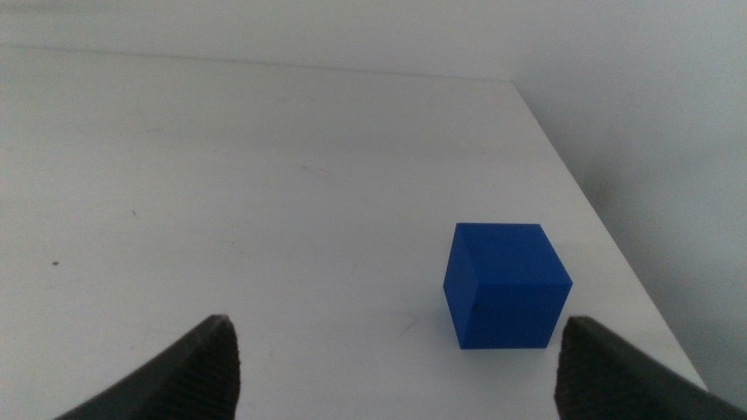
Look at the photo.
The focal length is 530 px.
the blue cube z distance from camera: 27 centimeters
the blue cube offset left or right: right 6 centimeters
